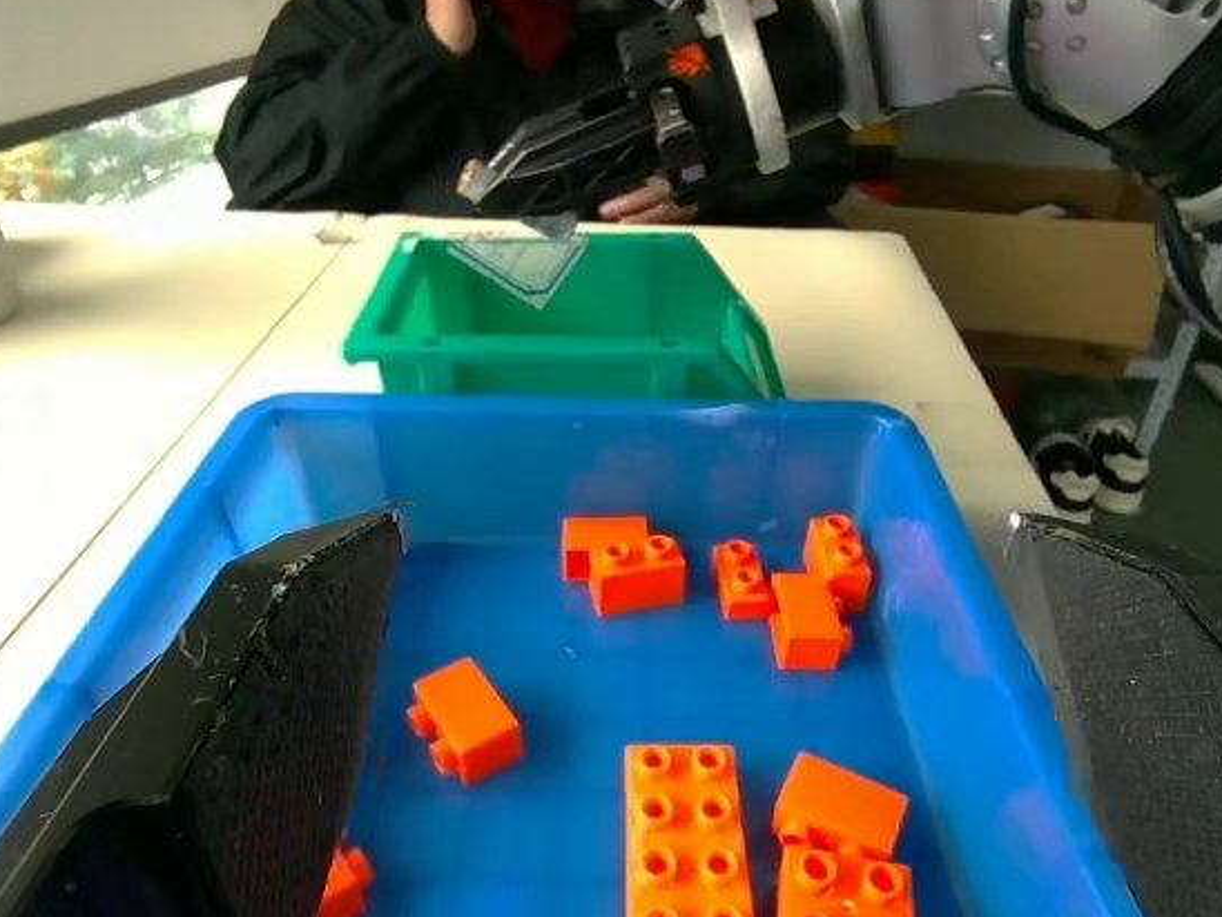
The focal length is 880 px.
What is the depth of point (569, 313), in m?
0.425
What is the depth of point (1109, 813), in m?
0.079
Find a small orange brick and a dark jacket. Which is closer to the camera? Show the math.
Small orange brick: pixel (471, 728), depth: about 24.3 cm
Dark jacket: pixel (355, 114), depth: about 78.7 cm
Comparison: 24.3 < 78.7
Closer to the camera: small orange brick
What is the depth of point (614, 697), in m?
0.271
